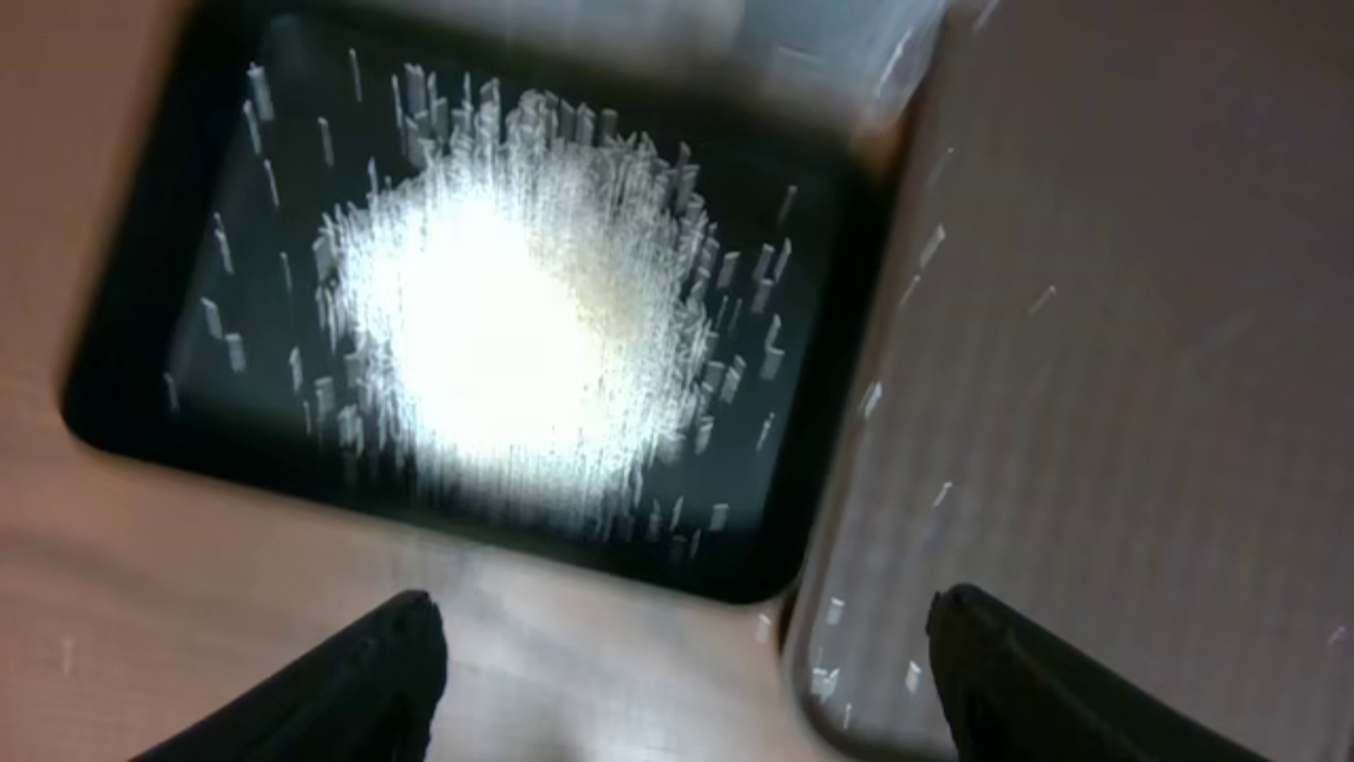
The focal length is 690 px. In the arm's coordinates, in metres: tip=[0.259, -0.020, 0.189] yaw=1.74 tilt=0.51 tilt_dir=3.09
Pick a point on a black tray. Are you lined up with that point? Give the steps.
Black tray: at (218, 426)
Spot straight below the gripper: (621, 480)
Error right in the image ≈ -0.161 m
Error up in the image ≈ 0.020 m
Image right, in the arm's axes = (cos(yaw), sin(yaw)) = (cos(1.74), sin(1.74)) = (-0.168, 0.986)
Image up, in the arm's axes = (-sin(yaw), cos(yaw)) = (-0.986, -0.168)
Move = error right * image right + error up * image up = -0.161 * (-0.168, 0.986) + 0.020 * (-0.986, -0.168) = (0.007, -0.162) m
Target = tip + move = (0.259, -0.020) + (0.007, -0.162) = (0.266, -0.182) m
Distance to move = sqrt(0.007^2 + (-0.162)^2) = 0.162 m
Lined up (within 0.02 m)? 0.162 >= 0.02, so no
